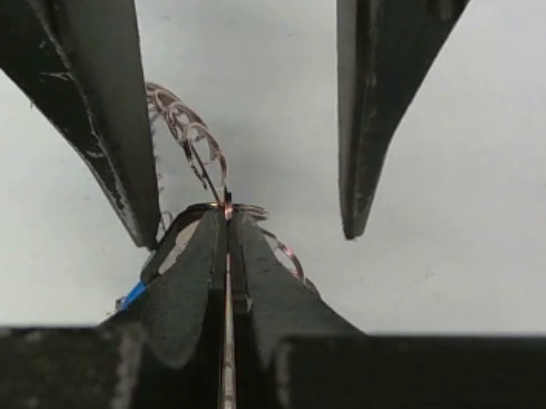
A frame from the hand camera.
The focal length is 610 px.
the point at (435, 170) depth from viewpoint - 0.387 m
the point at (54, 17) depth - 0.104 m
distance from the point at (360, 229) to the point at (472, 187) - 0.239 m
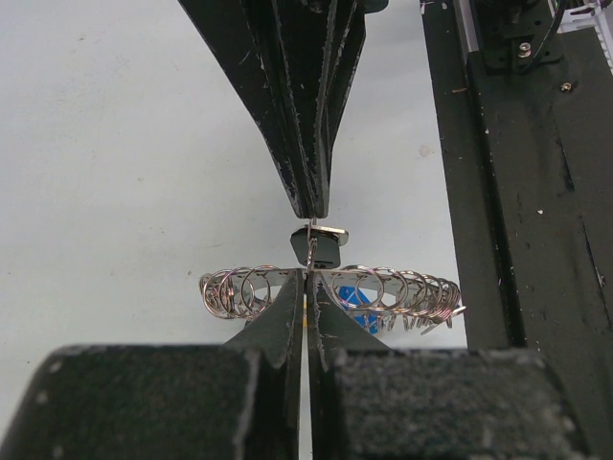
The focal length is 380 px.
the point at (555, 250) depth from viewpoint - 0.304 m
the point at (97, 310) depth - 0.362 m
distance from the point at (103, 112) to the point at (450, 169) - 0.414 m
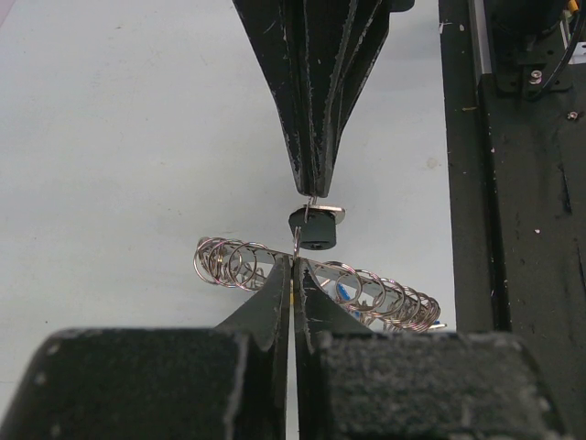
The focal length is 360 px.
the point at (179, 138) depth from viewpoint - 0.439 m
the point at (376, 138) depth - 0.388 m
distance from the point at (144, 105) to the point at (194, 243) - 0.220 m
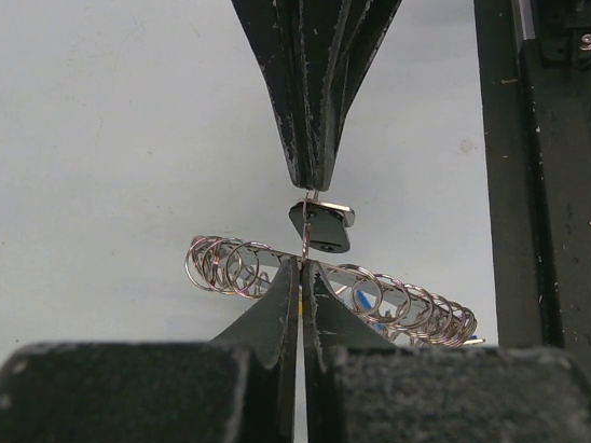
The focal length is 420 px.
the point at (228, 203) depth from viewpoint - 0.387 m
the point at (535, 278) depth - 0.315 m
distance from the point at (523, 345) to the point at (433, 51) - 0.278 m
